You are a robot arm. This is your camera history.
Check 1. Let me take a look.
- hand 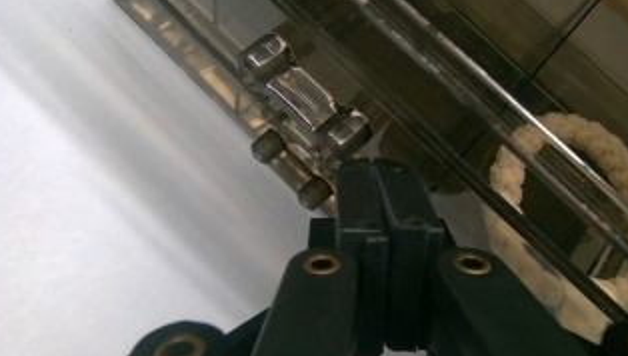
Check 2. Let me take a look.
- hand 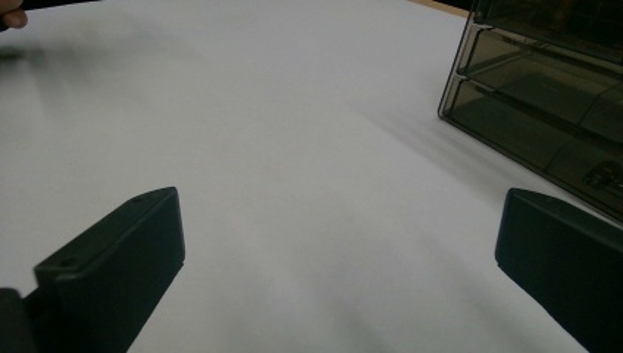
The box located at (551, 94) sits 17.6 cm from the camera.
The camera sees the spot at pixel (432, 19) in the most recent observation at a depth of 41.6 cm.
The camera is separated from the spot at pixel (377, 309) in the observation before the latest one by 7.6 cm.
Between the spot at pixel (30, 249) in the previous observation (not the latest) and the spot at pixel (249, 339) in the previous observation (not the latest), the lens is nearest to the spot at pixel (249, 339) in the previous observation (not the latest).
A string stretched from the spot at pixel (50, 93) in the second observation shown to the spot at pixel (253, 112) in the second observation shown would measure 18.1 cm.
